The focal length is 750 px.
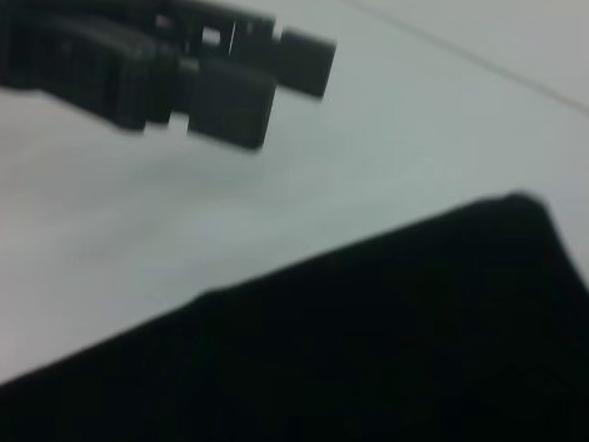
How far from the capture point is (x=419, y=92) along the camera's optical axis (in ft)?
1.549

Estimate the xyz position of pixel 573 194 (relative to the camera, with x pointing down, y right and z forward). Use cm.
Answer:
(-1.3, 13.6, 37.0)

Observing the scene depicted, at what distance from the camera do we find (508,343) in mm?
288

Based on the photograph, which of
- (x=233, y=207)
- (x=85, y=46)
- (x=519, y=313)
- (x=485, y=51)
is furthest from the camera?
(x=485, y=51)

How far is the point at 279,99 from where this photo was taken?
48.0 cm

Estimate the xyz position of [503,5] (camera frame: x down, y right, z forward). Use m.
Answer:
(-0.162, 0.157, 0.575)

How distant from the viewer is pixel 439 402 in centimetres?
26.7

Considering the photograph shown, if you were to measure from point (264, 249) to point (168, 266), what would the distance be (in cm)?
4.5

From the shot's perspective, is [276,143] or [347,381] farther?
[276,143]

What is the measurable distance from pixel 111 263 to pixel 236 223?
0.062 metres

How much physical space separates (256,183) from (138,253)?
3.03 inches

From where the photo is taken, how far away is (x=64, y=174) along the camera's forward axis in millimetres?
425

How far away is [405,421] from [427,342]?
3.8 centimetres

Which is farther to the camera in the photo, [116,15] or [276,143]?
[276,143]

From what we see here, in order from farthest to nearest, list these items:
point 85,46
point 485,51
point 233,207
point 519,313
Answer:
point 485,51
point 233,207
point 519,313
point 85,46

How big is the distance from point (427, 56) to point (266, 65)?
0.690ft

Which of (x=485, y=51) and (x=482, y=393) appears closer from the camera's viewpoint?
(x=482, y=393)

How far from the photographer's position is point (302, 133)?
17.41 inches

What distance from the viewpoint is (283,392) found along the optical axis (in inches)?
10.62

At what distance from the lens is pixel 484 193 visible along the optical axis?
377mm

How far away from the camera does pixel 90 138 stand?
1.501 feet

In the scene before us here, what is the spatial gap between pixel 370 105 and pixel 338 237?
13.4 centimetres

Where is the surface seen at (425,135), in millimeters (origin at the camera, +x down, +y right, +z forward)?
(-48, 74, 428)
